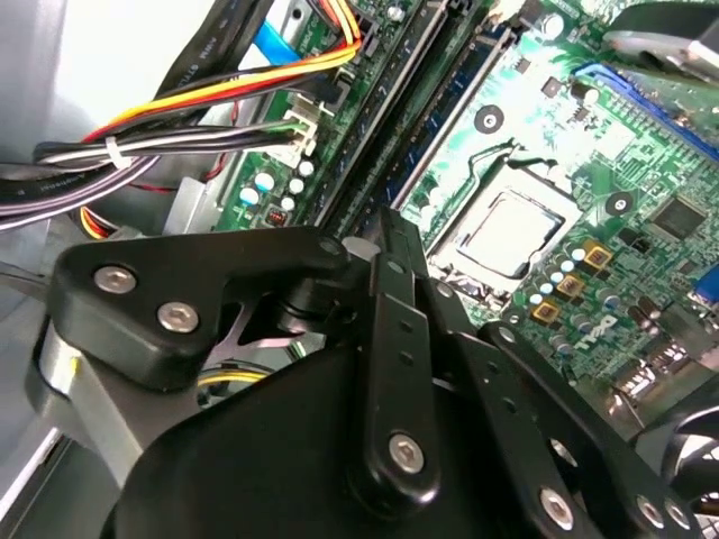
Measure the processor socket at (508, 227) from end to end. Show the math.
Physical span ≈ 5.5 cm
Edges: (471, 278), (544, 180)
Apparent span = √((544 - 471)² + (278 - 180)²) = 122 px
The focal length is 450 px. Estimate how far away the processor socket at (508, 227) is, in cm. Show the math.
Depth = focal length × physical span / apparent span = 450 × 5.5 / 122 = 20.3 cm
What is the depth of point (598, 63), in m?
0.16
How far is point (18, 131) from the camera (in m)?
0.20
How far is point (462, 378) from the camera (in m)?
0.10
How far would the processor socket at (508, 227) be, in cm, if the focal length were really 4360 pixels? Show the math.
Depth = focal length × physical span / apparent span = 4360 × 5.5 / 122 = 196.6 cm
